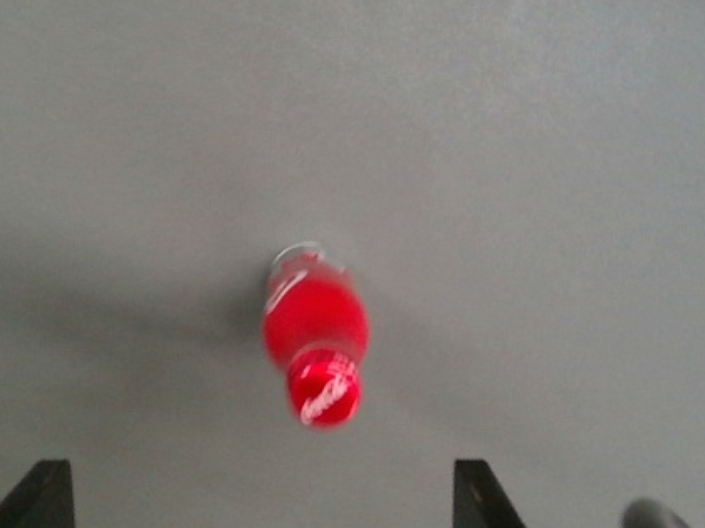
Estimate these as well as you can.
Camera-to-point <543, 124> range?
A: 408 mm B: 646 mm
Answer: A
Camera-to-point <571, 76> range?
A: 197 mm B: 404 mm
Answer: B
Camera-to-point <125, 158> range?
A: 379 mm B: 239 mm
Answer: A
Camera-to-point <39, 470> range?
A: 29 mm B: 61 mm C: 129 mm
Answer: C
